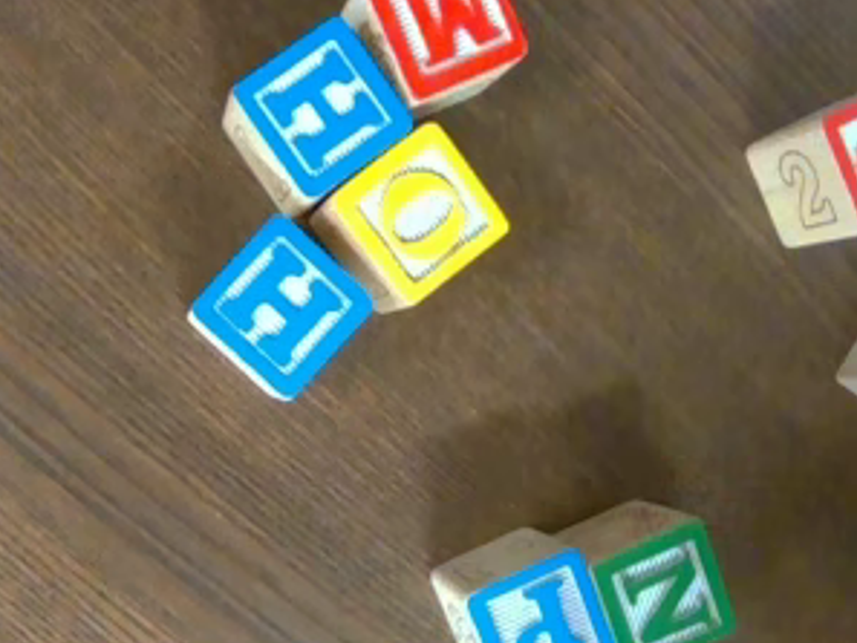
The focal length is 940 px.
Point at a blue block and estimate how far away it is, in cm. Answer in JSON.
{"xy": [538, 618], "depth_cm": 21.7}
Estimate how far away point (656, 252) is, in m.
0.248
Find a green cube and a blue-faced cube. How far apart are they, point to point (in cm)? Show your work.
Green cube: at (647, 549), depth: about 21.9 cm
Blue-faced cube: at (281, 309), depth: about 20.5 cm
Gap in the image plane: about 10.2 cm
Depth gap = 21.9 - 20.5 = 1.4 cm
Distance = sqrt(gap in the image plane^2 + depth gap^2) = sqrt(10.2^2 + 1.4^2) = 10.3 cm
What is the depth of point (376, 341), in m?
0.239
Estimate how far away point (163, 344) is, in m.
0.232
